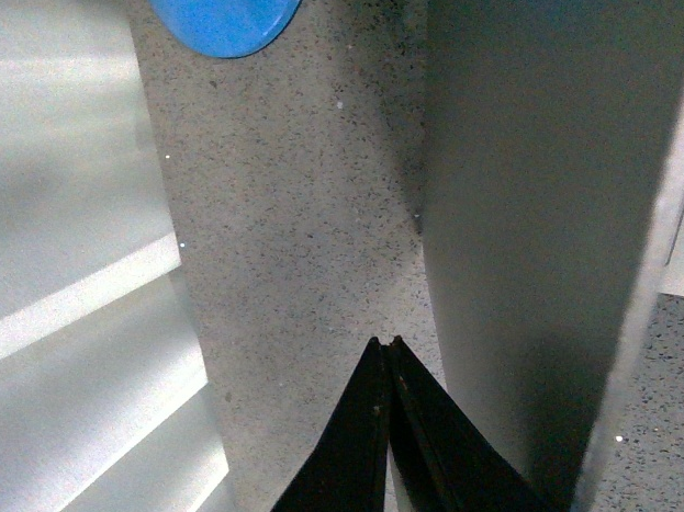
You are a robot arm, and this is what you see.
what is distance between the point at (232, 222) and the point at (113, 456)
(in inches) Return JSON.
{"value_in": 8.8}
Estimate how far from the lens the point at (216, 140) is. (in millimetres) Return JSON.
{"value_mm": 325}
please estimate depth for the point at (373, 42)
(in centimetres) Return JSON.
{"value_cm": 24.2}
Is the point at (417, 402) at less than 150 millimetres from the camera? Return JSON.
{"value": true}
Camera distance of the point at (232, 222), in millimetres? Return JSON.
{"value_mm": 349}
